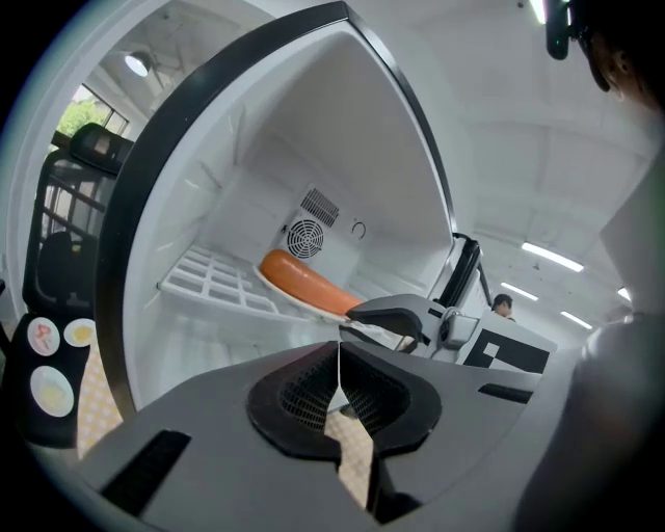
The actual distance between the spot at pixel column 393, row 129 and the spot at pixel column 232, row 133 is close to 15.0 centimetres.
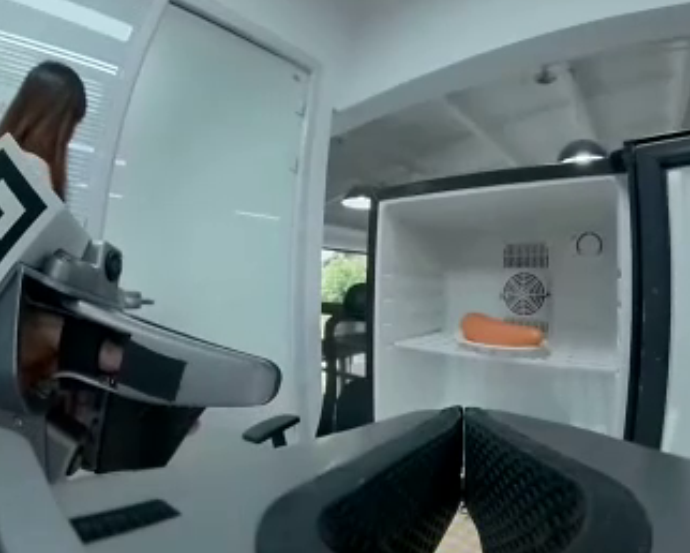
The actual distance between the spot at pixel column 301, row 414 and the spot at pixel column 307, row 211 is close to 112.7 centimetres.
